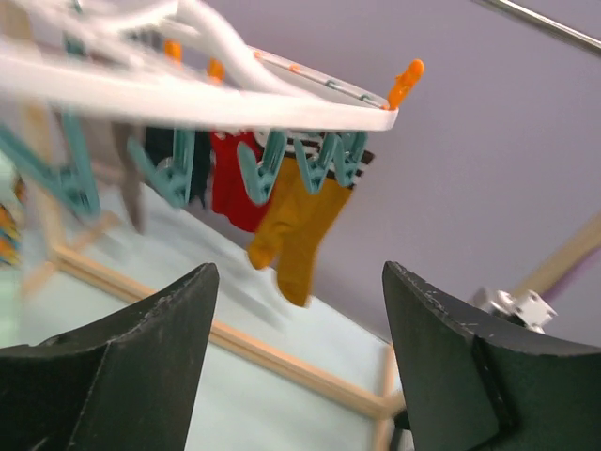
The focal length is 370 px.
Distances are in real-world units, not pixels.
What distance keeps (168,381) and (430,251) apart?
0.59 m

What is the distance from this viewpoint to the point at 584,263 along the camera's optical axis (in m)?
0.34

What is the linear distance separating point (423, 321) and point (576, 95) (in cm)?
48.5

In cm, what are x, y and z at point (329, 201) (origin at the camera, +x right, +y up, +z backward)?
(3.3, 3.5, -48.4)

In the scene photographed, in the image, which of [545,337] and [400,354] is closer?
[545,337]

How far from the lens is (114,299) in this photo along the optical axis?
23.64 inches

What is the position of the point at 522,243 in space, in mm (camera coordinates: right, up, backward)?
(332, -24, -552)

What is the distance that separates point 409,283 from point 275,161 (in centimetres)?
20.8

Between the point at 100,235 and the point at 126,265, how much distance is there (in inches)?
3.39

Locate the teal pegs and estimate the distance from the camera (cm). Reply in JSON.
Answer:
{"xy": [170, 173], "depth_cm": 29.6}

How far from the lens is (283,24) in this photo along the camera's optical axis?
1.783ft

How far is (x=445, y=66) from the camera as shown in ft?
1.57

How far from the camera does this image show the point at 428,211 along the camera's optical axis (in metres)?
0.59

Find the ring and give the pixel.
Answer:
(189, 107)

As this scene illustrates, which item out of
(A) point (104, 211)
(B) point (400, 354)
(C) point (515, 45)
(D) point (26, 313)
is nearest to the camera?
(B) point (400, 354)

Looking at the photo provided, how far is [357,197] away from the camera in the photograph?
0.64m

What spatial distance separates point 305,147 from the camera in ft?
1.09

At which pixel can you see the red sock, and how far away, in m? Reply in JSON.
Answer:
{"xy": [236, 188], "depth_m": 0.581}

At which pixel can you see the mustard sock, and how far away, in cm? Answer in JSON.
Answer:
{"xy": [300, 226], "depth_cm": 53.0}

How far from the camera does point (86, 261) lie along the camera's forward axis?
0.60 meters

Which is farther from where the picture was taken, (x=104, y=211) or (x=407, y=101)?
(x=104, y=211)
